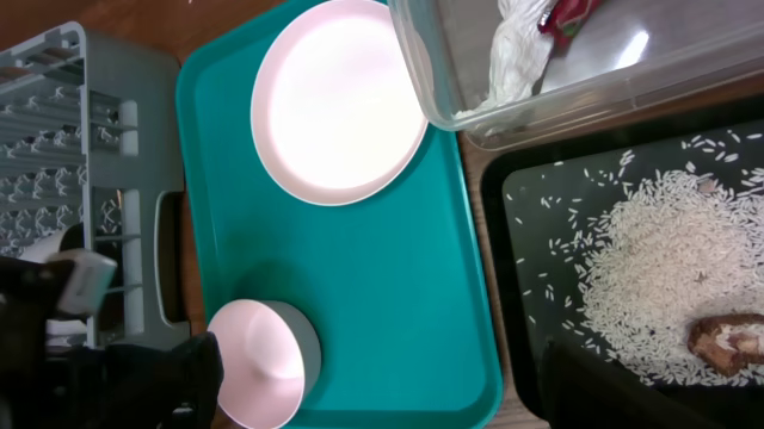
Before grasping, in my camera's picture, do I need to go up or down to point straight at the black tray at <720, 117>?

up

Do you know how far the fingertips are from the red shiny snack wrapper at <566, 28>? I need it in millimeters.

270

What lateral offset do the fingertips have to make up to be aligned with the black tray at <720, 117>? I need it in millimeters.

right 219

Tell me how much farther the gripper must advance to line up with the black tray at <720, 117>. I need it in millimeters.

180

